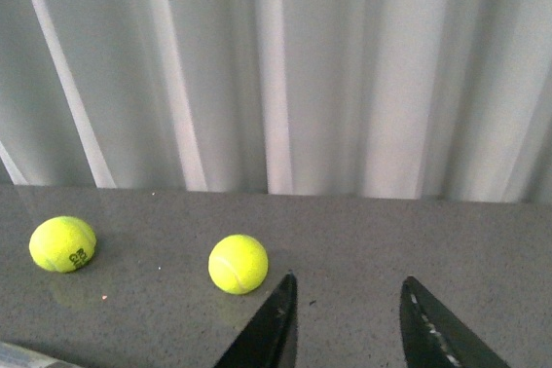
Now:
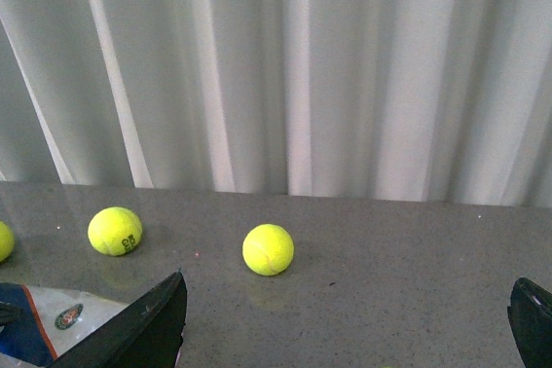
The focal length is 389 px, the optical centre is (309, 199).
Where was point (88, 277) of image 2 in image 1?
[30, 300]
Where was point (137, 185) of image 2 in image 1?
[99, 185]
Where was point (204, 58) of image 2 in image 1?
[164, 41]
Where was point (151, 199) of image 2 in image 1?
[113, 201]
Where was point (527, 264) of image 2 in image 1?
[533, 273]
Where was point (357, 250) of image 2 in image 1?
[342, 260]
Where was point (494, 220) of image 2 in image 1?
[494, 220]
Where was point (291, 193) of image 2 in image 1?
[270, 191]
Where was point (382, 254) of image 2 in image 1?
[370, 264]
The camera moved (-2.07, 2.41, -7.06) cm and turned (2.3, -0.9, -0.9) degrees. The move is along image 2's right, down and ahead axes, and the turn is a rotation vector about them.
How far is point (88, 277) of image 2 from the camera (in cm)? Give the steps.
Same point in image 1: (30, 300)
Lens distortion: small
Corrected for the turn = (30, 300) rotated by (-2.3, 0.9, 0.9) degrees = (34, 311)
Disparity in x = 34 - 88 = -54 px
Pixels from centre = 34 - 309 = -275 px
Depth = (focal length * move right - pixels from centre * move ahead) / disparity = (389 * (-2.07) - (-275) * (-7.06)) / (-54) = (-805.23 - 1941.5) / (-54) = -2746.73 / (-54) = 50.9 cm
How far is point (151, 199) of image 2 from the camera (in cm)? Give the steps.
Same point in image 1: (113, 201)
Lens distortion: small
Corrected for the turn = (113, 201) rotated by (-2.3, 0.9, 0.9) degrees = (120, 214)
Disparity in x = 120 - 151 = -31 px
Pixels from centre = 120 - 309 = -189 px
Depth = (focal length * move right - pixels from centre * move ahead) / disparity = (389 * (-2.07) - (-189) * (-7.06)) / (-31) = (-805.23 - 1334.34) / (-31) = -2139.57 / (-31) = 69.0 cm
